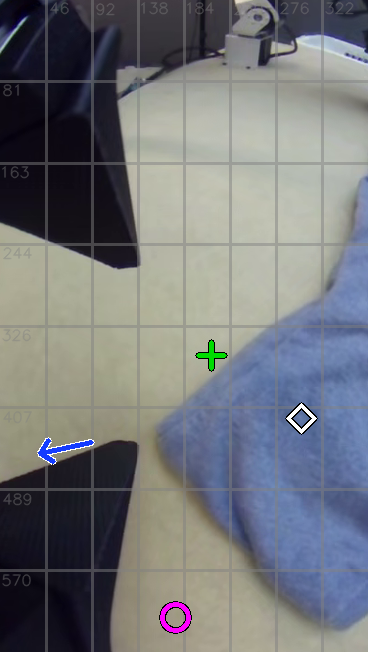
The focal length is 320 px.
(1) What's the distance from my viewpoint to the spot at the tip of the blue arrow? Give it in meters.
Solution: 0.148 m.
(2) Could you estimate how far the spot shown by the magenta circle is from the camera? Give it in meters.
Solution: 0.106 m.
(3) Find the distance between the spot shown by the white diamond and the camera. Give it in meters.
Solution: 0.134 m.
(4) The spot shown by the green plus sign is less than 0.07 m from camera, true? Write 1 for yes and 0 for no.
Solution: 0
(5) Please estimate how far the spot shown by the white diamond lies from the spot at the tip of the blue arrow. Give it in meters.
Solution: 0.136 m.
